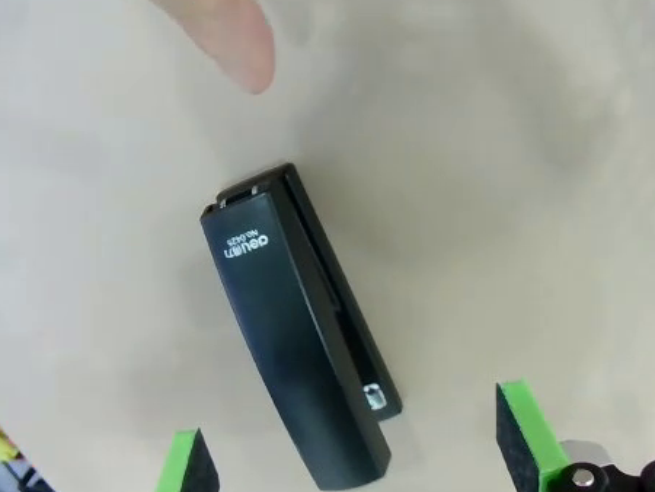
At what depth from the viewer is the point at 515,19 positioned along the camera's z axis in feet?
0.546

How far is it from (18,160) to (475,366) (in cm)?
20.2

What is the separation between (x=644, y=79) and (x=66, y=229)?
23.0cm

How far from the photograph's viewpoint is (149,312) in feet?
0.659

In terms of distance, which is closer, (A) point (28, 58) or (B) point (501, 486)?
(A) point (28, 58)

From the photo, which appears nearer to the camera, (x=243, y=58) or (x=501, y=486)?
(x=243, y=58)

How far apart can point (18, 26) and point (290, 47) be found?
10.5cm

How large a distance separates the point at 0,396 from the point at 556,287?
257mm

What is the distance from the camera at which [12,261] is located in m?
0.193

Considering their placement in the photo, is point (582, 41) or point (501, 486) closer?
point (582, 41)

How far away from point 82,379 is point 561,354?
20.9cm

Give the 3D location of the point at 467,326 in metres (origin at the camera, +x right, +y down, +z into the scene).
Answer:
(0.056, 0.032, 0.204)

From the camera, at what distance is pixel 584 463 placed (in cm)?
9.2

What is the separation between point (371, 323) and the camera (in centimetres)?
20.4

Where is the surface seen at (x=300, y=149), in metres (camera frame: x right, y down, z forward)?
(-0.009, -0.034, 0.182)

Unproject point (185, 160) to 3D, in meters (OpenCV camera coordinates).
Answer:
(-0.050, -0.031, 0.182)

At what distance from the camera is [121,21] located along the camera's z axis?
0.165 metres

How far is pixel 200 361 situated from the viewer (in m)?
0.208

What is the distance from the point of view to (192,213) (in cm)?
18.8

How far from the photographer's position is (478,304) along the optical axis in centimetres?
20.1

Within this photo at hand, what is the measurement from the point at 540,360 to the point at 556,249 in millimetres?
50
